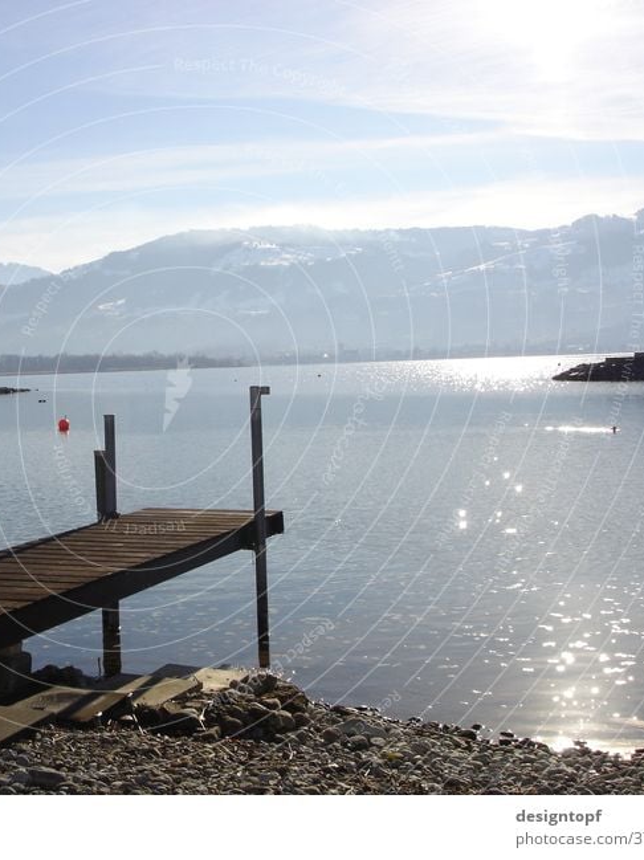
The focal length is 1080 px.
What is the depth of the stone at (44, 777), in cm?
872.7
